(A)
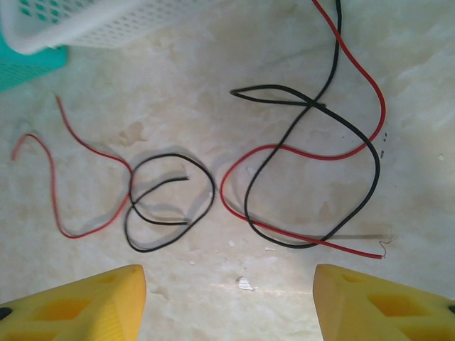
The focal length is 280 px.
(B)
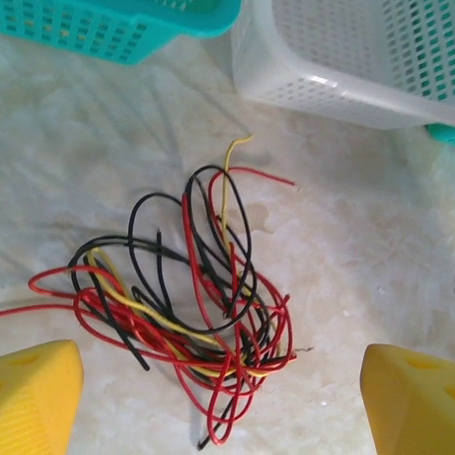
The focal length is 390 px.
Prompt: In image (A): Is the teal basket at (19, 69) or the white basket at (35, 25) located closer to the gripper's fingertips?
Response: the white basket

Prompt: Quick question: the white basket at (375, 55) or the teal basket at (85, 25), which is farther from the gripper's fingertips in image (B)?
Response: the white basket

